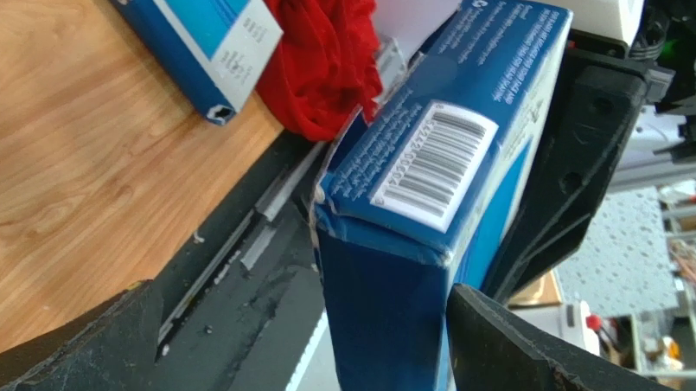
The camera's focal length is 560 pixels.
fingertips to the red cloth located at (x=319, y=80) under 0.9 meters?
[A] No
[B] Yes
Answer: B
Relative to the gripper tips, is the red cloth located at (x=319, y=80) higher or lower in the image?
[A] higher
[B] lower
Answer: A
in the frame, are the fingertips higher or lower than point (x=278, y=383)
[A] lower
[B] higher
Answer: B
